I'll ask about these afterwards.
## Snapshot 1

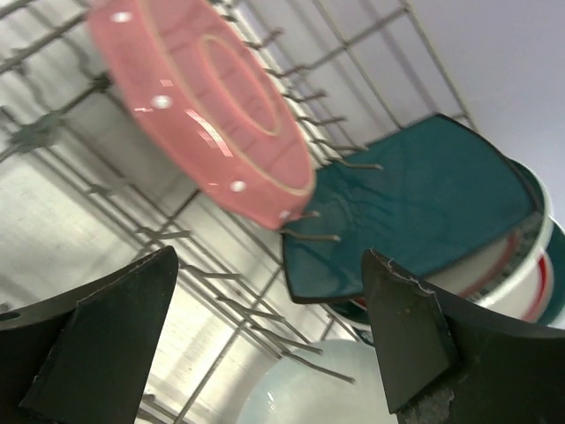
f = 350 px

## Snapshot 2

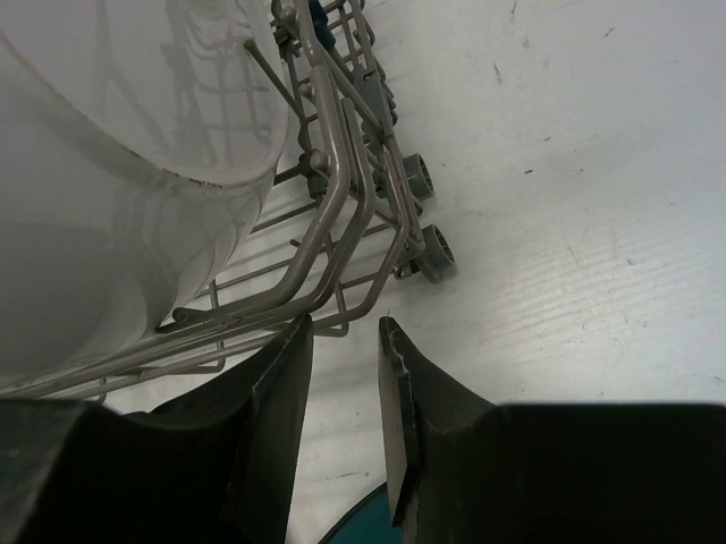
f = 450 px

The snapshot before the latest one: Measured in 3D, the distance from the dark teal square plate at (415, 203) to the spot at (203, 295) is 20.2 centimetres.
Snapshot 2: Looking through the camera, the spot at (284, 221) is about 31.5 centimetres away.
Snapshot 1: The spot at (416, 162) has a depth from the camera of 29.9 centimetres.
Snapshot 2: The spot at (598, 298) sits 23.1 centimetres from the camera.
